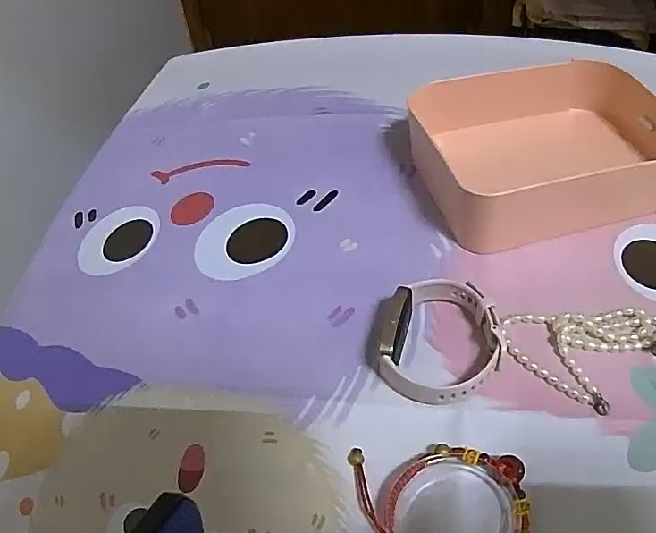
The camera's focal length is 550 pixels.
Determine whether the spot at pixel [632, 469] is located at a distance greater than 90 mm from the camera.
Yes.
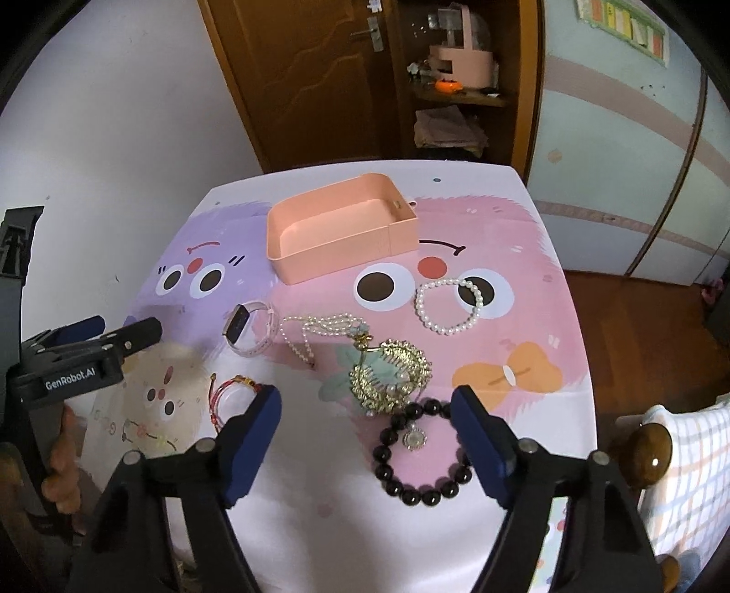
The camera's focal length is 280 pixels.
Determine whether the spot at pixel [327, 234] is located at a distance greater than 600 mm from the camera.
No.
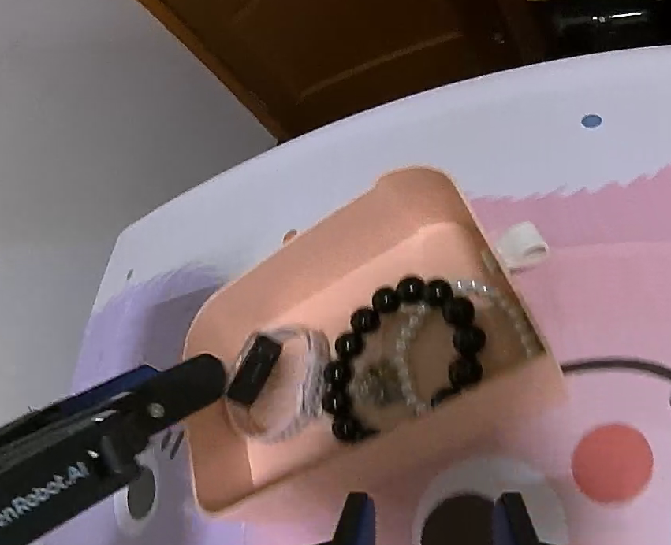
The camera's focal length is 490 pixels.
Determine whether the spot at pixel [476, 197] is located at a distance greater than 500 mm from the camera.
No.
